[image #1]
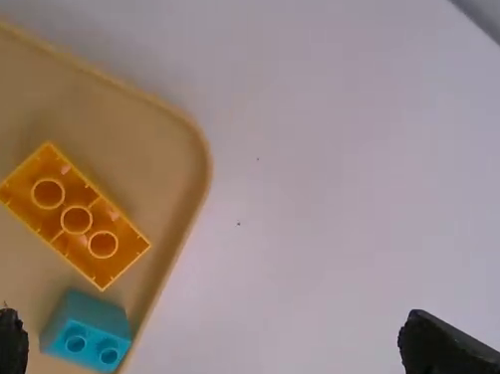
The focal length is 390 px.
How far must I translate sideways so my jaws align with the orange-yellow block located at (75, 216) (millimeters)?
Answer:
left by 59 mm
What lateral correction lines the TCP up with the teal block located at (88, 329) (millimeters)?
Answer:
left by 55 mm
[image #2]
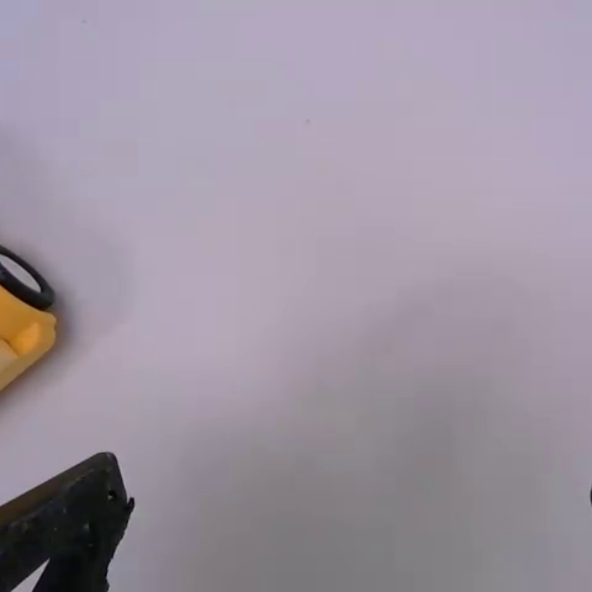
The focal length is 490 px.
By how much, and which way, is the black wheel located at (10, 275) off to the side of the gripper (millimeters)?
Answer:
left by 102 mm
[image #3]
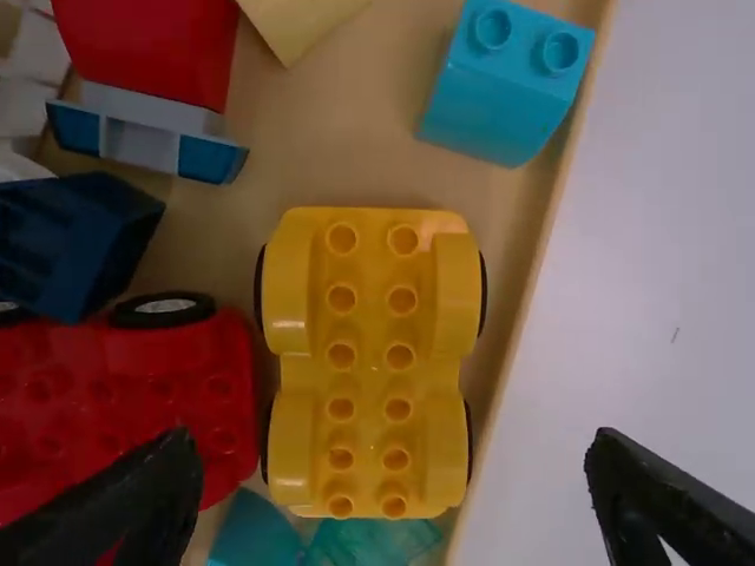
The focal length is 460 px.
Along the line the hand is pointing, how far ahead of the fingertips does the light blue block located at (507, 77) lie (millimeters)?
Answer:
~48 mm
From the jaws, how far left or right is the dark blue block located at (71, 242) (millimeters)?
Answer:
left by 76 mm
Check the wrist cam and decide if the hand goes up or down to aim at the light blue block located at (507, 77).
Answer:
up
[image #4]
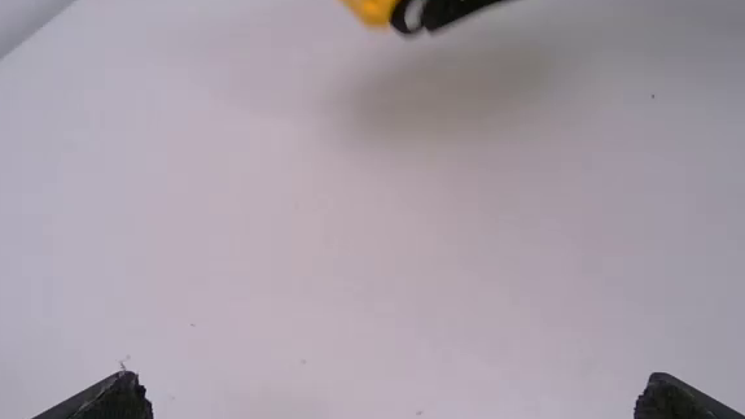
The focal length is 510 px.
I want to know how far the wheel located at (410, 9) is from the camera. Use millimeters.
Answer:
~244 mm
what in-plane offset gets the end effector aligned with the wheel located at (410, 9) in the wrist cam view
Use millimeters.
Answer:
right by 11 mm, then up by 56 mm
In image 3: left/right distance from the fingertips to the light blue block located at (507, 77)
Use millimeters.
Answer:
right by 28 mm
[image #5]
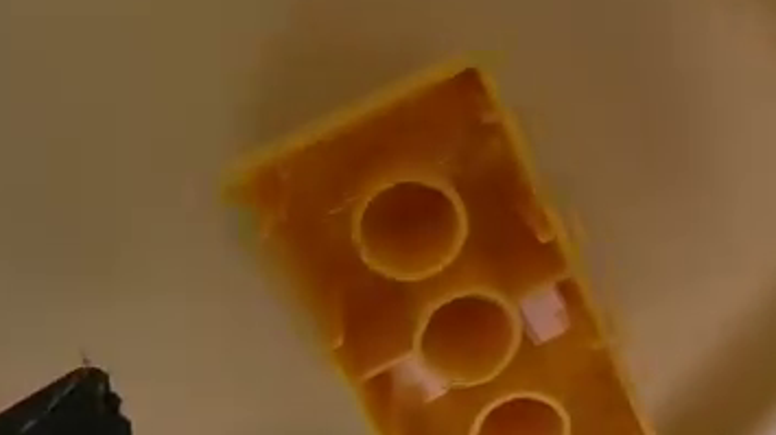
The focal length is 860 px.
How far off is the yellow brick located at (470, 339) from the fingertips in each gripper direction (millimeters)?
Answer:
left by 2 mm, then up by 1 mm, then forward by 12 mm
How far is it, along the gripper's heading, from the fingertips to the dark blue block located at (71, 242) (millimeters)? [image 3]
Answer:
~33 mm
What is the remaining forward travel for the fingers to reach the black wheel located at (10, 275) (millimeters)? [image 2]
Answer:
~58 mm
